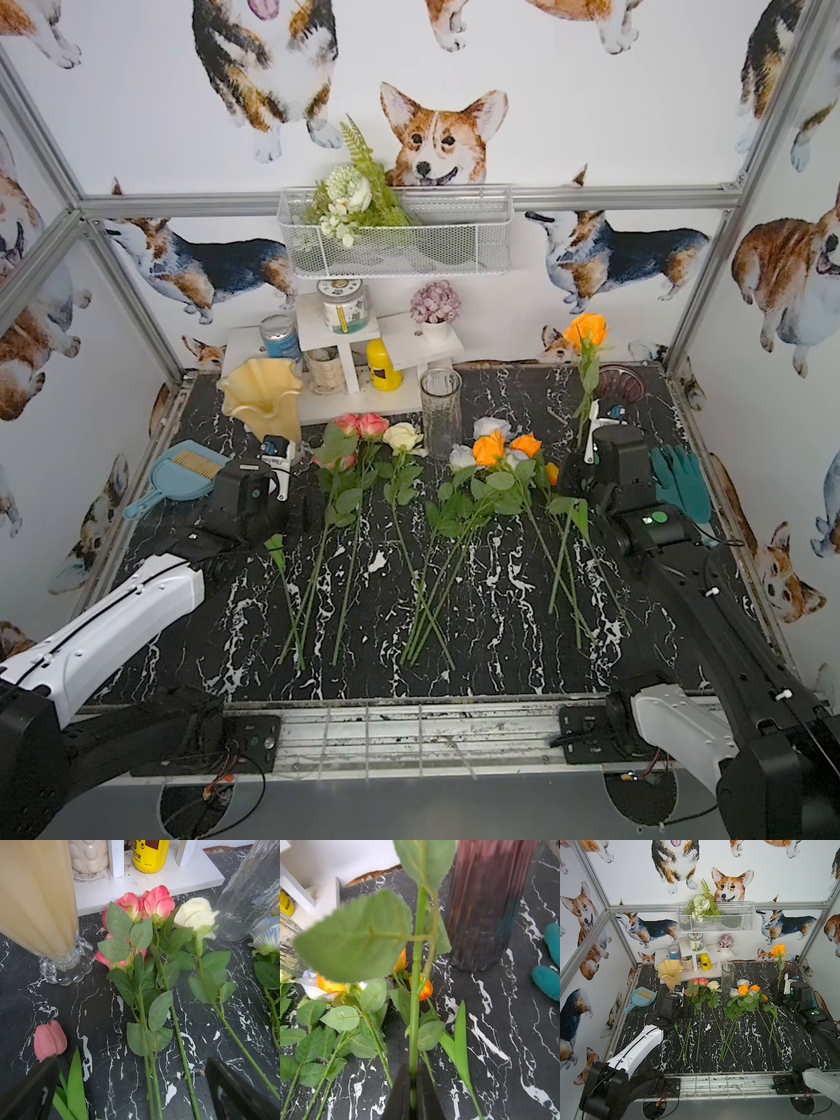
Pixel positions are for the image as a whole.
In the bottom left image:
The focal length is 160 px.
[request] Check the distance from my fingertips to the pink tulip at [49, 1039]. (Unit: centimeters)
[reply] Approximately 14.1 centimeters.
